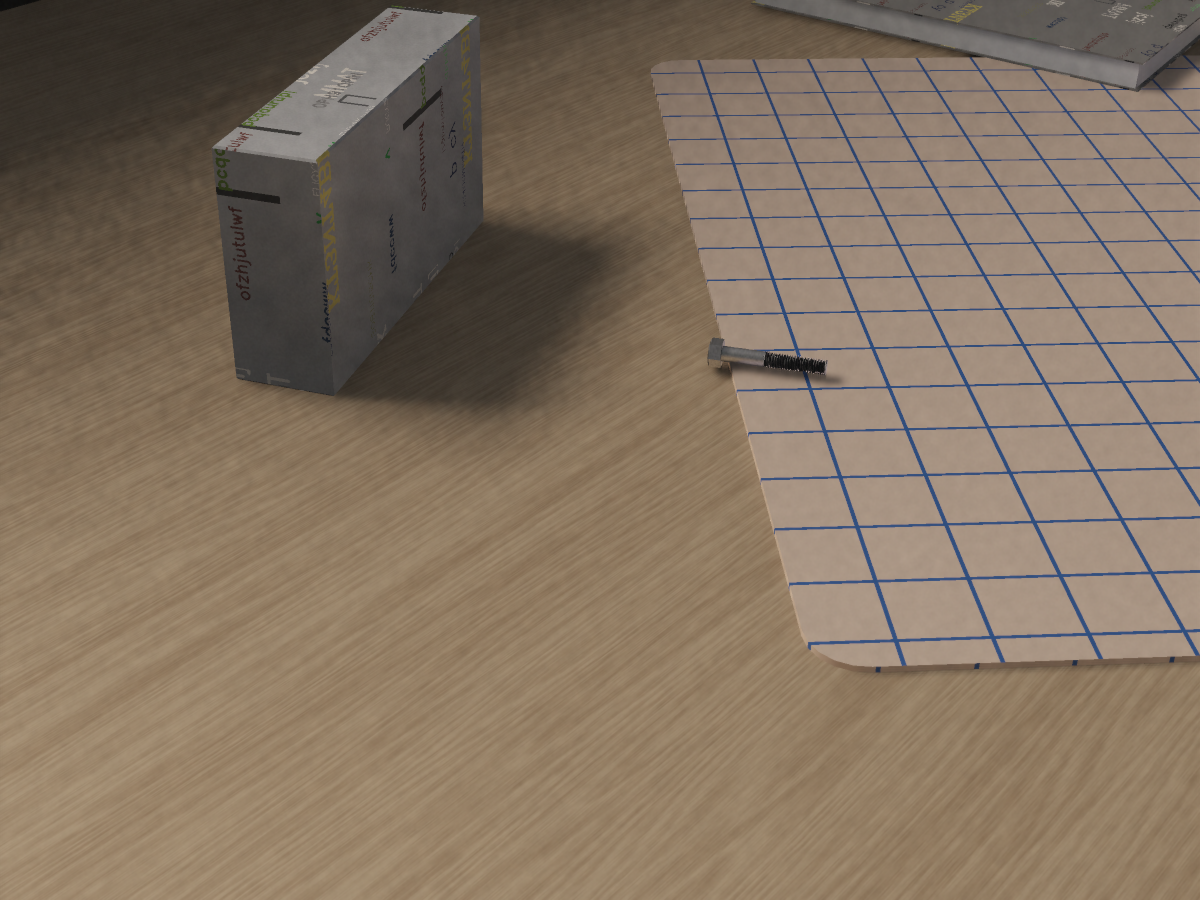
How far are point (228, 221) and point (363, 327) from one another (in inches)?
2.63

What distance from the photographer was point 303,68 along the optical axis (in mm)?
907

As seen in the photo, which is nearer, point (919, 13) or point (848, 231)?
point (848, 231)

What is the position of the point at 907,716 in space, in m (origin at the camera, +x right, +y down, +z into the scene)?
(0.086, 0.074, 0.492)

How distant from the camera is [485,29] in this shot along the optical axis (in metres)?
0.962

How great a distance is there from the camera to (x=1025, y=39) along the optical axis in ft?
3.008

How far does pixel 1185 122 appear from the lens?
33.88 inches

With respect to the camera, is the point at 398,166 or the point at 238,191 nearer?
the point at 238,191

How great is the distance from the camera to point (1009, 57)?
926 mm

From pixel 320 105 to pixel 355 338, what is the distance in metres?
0.084

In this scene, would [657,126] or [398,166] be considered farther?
[657,126]

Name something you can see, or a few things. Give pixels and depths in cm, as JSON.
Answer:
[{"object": "bolt", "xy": [761, 358], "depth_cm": 64.4}]

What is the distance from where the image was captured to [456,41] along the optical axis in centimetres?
68.8

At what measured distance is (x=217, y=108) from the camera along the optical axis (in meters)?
0.860

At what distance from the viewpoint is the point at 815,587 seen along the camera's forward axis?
0.538 metres

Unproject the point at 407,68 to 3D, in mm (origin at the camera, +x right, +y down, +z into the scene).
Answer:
(-72, -142, 656)

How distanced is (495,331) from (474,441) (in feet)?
0.259
